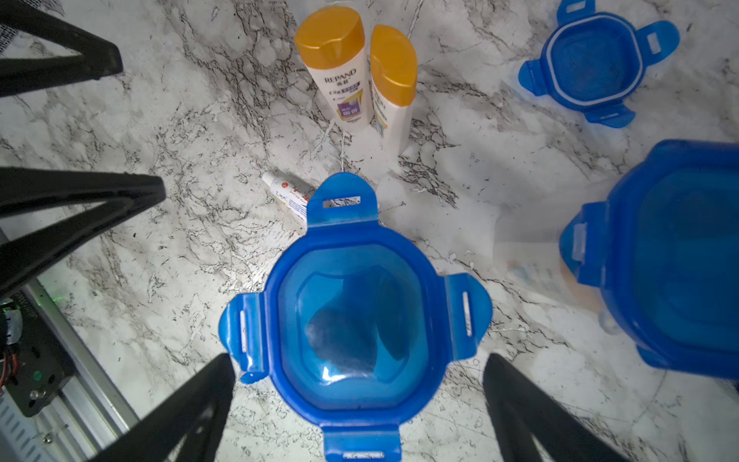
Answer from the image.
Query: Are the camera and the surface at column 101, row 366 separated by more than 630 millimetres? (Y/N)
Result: N
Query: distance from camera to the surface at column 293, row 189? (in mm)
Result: 267 millimetres
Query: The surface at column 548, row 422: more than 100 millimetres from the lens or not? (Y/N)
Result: N
